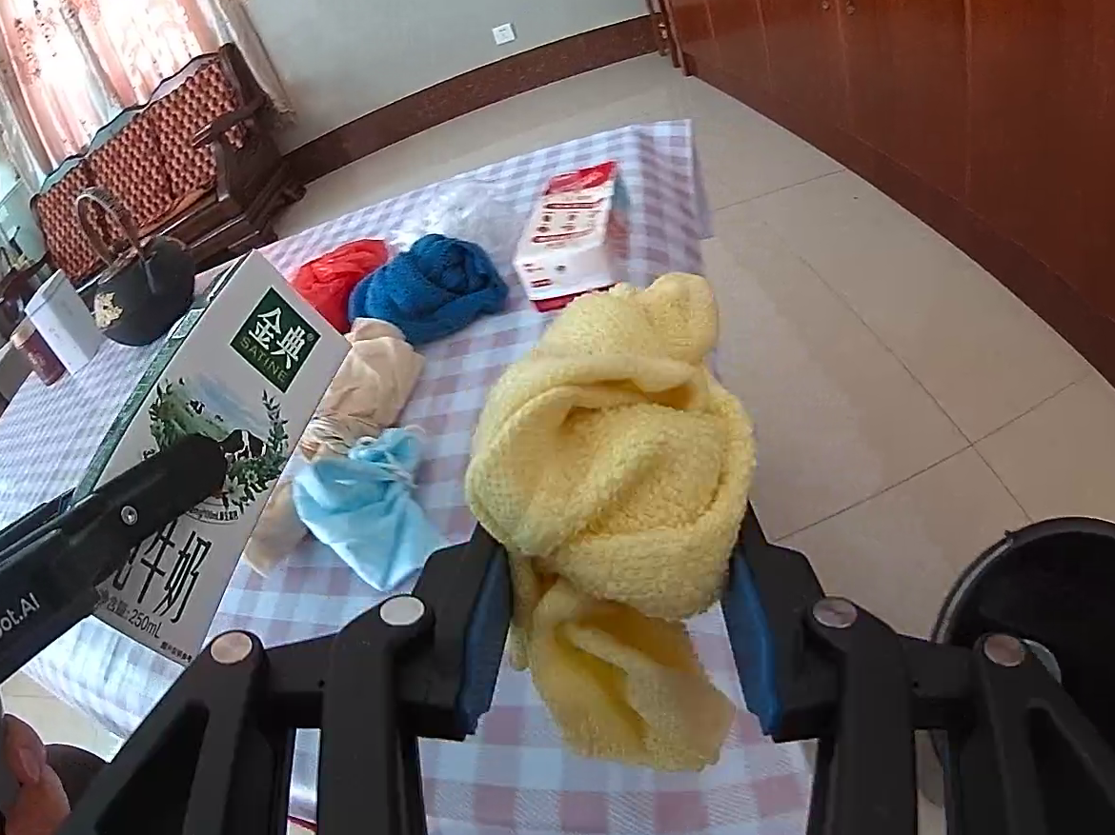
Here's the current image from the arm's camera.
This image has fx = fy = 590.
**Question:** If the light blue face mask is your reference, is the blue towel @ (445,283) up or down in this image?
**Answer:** Up.

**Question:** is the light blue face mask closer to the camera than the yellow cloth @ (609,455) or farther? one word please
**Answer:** Farther.

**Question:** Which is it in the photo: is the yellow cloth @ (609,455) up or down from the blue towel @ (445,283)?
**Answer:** Down.

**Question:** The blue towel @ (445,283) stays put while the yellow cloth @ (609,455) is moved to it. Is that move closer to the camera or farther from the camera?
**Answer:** Farther.

